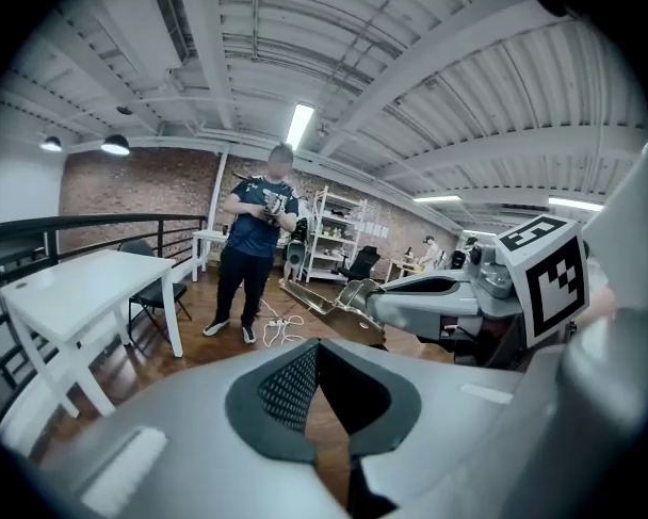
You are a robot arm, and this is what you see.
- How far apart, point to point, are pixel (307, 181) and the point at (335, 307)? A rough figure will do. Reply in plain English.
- roughly 4.0 metres
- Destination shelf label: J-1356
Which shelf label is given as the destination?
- The destination shelf label is J-1356.
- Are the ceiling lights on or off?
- On
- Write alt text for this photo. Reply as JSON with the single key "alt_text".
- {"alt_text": "Wide-angle view past a robot arm with a black and white square marker, with a person standing on a wood floor near a white table."}
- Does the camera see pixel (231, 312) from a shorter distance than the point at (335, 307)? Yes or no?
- no
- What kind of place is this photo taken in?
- An indoor workshop or lab space
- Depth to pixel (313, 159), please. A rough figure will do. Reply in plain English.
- Close to 3.3 metres.
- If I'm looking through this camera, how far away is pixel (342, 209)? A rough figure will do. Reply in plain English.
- Its depth is about 3.9 metres.
